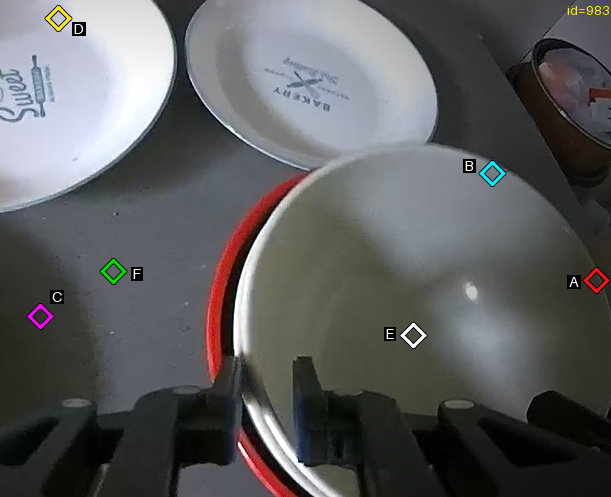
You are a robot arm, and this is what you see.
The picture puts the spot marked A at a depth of 19.1cm.
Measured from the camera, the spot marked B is 20.2cm away.
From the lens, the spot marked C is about 23.4cm away.
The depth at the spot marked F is 25.6cm.
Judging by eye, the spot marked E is 22.6cm from the camera.
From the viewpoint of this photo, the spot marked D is 29.6cm away.
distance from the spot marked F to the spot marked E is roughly 15.8cm
